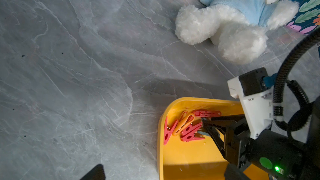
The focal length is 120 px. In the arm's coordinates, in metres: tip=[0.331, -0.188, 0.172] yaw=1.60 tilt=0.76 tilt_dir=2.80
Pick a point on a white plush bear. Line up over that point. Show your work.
White plush bear: pixel (235, 26)
Going straight down, the gripper lands at: (140, 146)
Error right in the picture ≈ 0.144 m
Error up in the picture ≈ 0.198 m
Picture right, in the arm's axes = (cos(yaw), sin(yaw)) = (cos(1.60), sin(1.60)) = (-0.029, 1.000)
Picture up, in the arm's axes = (-sin(yaw), cos(yaw)) = (-1.000, -0.029)
Move = error right × picture right + error up × picture up = 0.144 × (-0.029, 1.000) + 0.198 × (-1.000, -0.029) = (-0.202, 0.138) m
New position = tip + move = (0.331, -0.188) + (-0.202, 0.138) = (0.129, -0.050) m
Length of the move = √((-0.202)² + 0.138²) = 0.245 m
Lined up before the move (within 0.02 m)? 0.245 ≥ 0.02, so no
